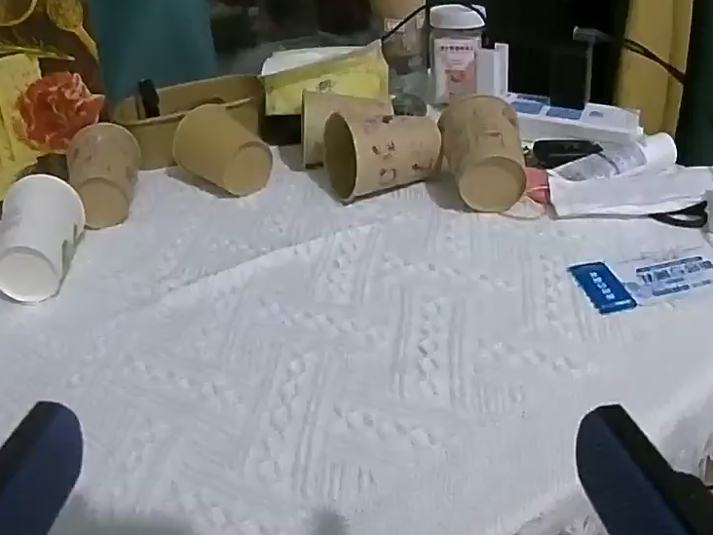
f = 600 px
Question: Is the white paper cup at [43, 210] lost if only the right half of the frame is kept?
A: yes
B: no
Answer: A

Question: If a scanner read the photo column by column starting from the right, which would it reach first: the brown paper cup at [216, 149] or the white paper cup at [43, 210]?
A: the white paper cup
B: the brown paper cup
Answer: B

